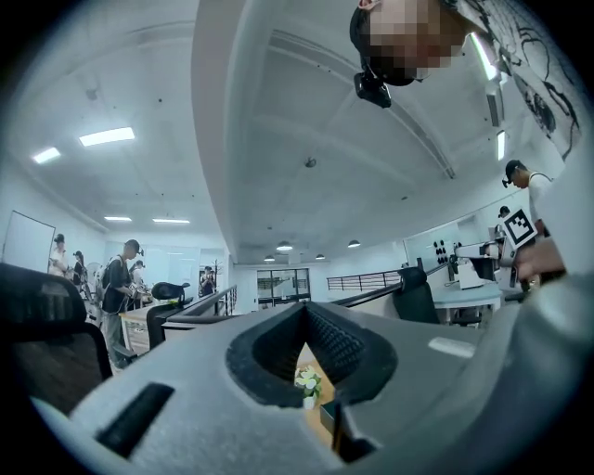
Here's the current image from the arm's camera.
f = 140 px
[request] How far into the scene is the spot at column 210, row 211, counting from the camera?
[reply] 439 cm.
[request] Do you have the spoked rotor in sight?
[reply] No.
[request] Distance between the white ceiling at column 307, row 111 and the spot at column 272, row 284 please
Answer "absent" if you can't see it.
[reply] 677 cm.
